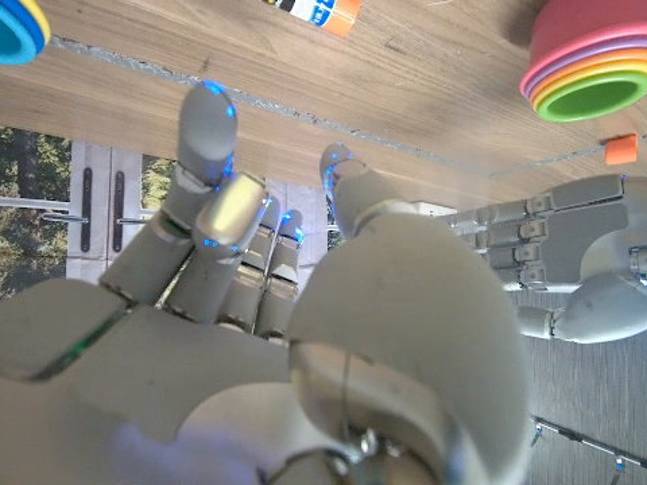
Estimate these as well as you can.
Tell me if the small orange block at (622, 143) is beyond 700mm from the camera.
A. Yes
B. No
B. No
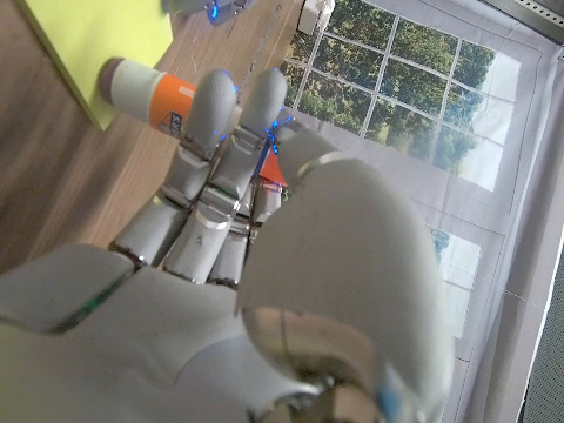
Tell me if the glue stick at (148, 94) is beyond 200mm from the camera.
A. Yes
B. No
B. No
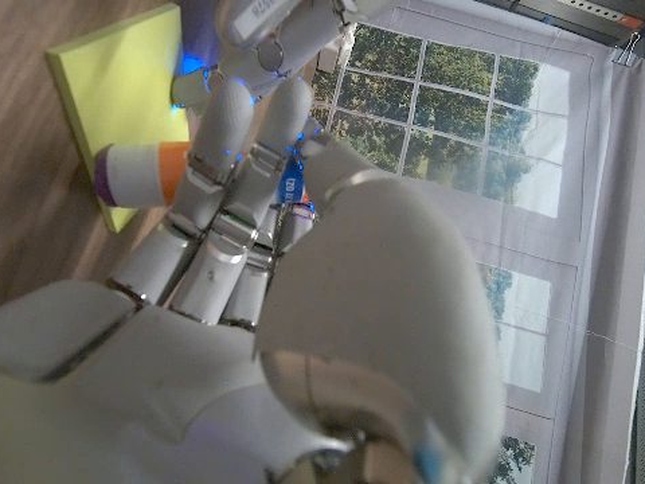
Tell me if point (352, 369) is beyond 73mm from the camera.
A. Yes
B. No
B. No
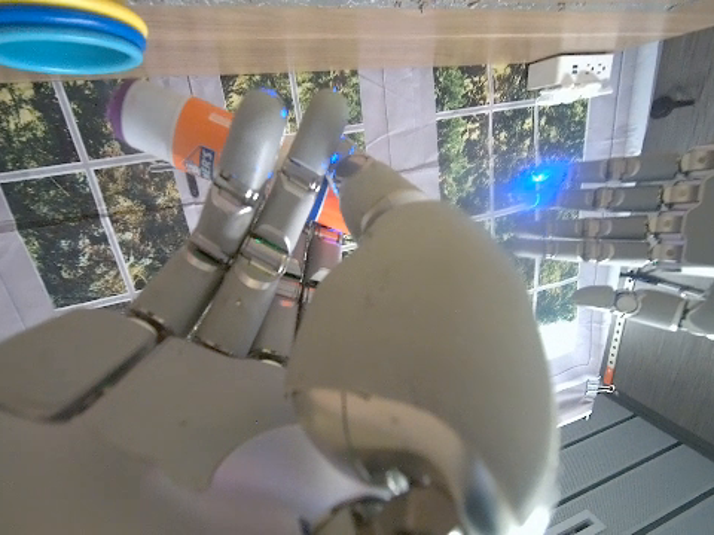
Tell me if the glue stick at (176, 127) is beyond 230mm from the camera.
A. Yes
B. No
B. No
